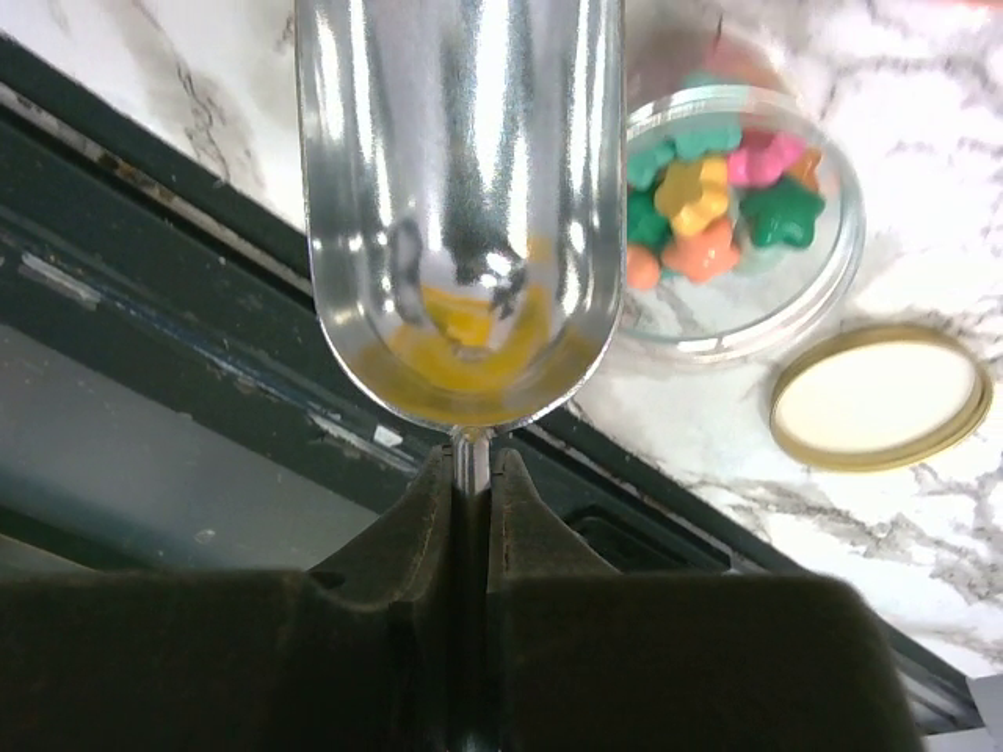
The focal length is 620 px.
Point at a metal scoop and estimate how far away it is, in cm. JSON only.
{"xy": [461, 121], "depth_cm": 11.1}
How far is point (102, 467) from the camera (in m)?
0.406
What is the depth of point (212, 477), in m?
0.394
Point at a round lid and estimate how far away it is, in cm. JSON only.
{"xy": [879, 398], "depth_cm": 27.4}
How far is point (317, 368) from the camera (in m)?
0.315
